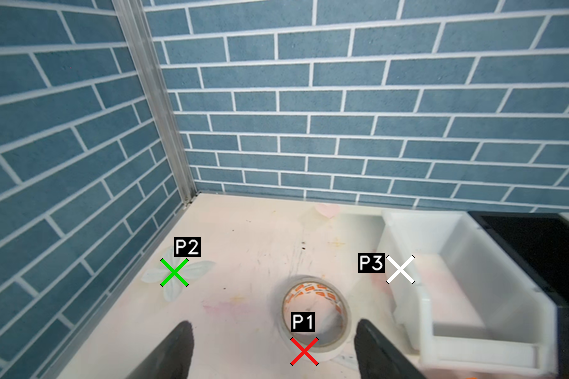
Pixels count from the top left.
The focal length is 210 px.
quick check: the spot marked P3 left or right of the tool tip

right

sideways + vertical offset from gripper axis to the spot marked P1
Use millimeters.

right 36 millimetres, down 160 millimetres

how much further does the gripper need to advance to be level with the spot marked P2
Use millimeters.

205 millimetres

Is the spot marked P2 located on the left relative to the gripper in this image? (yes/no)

yes

